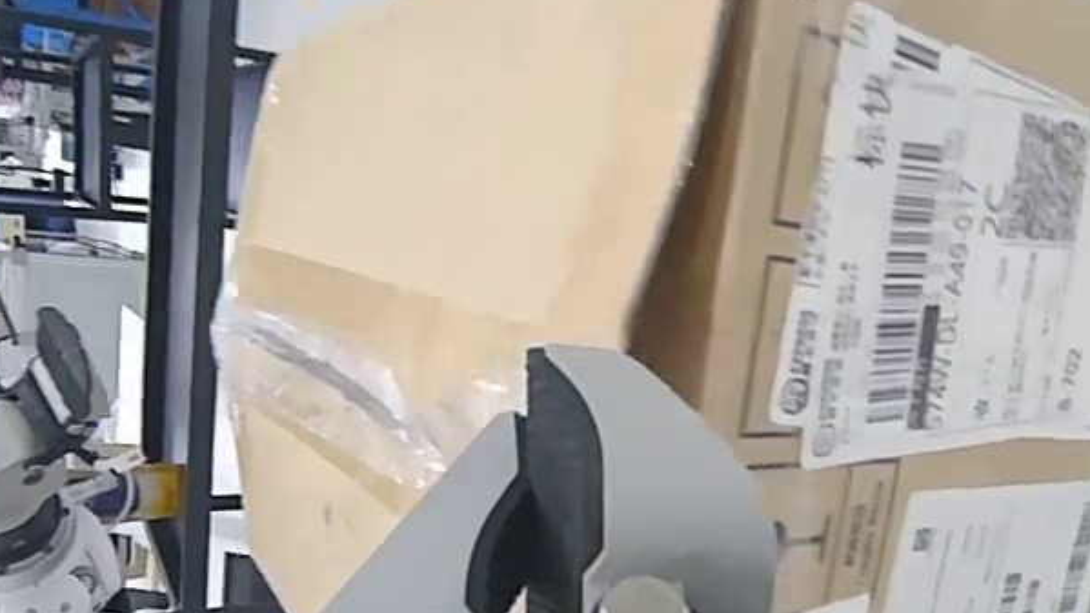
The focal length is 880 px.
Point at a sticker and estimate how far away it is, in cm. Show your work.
Position in the image: (979, 239)
Opposite edges: (936, 447), (1015, 75)
Span in the image = √((1015 - 936)² + (447 - 75)²) = 380 px
Actual span ≈ 7.8 cm
Distance = focal length · actual span / span in the image = 880 · 7.8 / 380 = 18.1 cm
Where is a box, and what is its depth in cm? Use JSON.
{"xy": [754, 126], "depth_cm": 14.1}
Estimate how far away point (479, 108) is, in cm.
19.8
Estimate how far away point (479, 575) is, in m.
0.095
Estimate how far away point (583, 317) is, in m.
0.152
